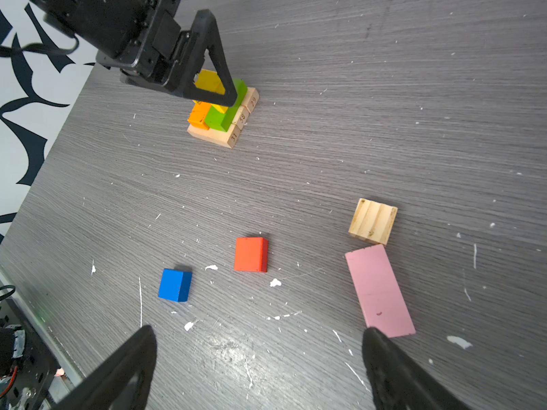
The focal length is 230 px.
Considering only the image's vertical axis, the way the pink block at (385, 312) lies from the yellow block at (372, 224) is down.
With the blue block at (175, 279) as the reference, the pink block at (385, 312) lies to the right in the picture.
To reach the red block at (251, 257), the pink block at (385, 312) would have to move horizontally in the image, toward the left.
